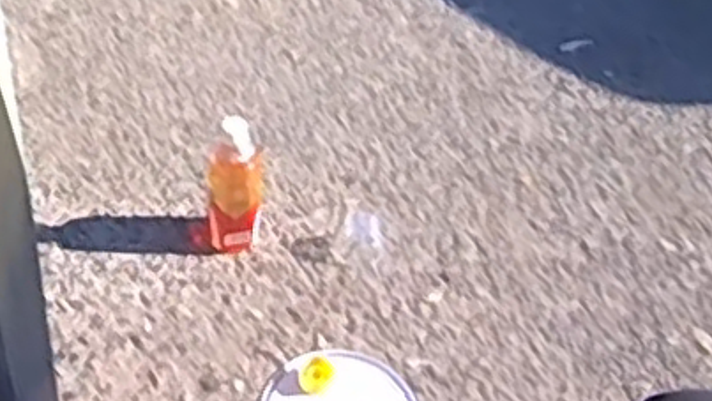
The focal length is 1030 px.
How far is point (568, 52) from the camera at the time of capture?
1780 mm

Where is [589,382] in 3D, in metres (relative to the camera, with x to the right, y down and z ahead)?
(0.272, 0.212, 1.240)

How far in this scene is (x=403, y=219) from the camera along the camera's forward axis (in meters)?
1.42

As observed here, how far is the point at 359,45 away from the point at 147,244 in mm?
579

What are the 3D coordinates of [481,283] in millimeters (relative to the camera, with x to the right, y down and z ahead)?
(161, 106, 1347)

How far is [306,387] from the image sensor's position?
3.232ft

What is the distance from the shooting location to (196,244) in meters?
1.34

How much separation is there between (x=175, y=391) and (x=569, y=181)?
2.170ft

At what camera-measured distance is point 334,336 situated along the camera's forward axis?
126.0cm

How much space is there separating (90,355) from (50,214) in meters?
0.25

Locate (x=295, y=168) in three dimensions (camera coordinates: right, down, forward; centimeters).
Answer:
(-8.7, -4.6, 147.9)

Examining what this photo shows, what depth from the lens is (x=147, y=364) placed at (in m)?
1.20

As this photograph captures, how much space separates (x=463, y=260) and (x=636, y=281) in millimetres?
226

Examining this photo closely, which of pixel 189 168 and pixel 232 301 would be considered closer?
pixel 232 301

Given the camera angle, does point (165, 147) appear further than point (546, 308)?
Yes

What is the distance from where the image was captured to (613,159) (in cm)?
155.4

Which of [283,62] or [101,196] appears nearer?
[101,196]

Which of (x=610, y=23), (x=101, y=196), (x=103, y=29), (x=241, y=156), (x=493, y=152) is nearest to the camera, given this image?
(x=241, y=156)

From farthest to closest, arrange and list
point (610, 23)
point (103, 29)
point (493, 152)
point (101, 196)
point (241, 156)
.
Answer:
point (610, 23), point (103, 29), point (493, 152), point (101, 196), point (241, 156)

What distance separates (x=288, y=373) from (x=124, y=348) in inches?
11.85

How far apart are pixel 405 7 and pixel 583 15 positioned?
1.117 ft

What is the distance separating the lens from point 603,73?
175.4cm

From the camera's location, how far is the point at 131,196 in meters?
1.41
